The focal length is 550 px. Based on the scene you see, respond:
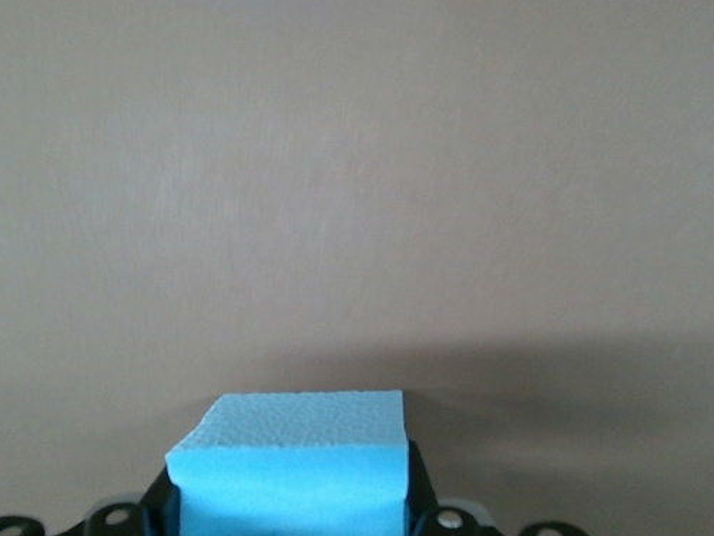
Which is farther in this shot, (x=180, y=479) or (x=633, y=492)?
(x=633, y=492)

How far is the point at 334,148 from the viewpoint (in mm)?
190

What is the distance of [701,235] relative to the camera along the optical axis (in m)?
0.18

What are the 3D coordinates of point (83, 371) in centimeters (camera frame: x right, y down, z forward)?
(-9.8, 3.7, 19.3)

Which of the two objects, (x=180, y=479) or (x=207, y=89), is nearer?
(x=180, y=479)

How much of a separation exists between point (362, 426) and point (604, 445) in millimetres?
92

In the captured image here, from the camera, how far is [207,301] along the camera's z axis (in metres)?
0.19

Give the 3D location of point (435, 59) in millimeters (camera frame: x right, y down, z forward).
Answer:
(27, -72, 189)

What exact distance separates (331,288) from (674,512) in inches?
5.30

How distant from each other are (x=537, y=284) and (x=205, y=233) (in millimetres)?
115

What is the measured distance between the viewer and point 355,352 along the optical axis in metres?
0.19

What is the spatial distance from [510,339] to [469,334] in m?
0.01

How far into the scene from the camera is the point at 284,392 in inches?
7.45

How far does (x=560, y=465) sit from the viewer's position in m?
0.18

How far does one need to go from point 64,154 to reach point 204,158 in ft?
0.17

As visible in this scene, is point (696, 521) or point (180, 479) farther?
point (696, 521)

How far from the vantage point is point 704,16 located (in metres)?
0.18

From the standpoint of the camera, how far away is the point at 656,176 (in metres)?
0.18

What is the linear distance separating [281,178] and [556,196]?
0.306 feet

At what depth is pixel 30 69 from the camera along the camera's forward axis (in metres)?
0.20

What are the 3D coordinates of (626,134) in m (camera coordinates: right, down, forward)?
(0.090, -0.044, 0.185)
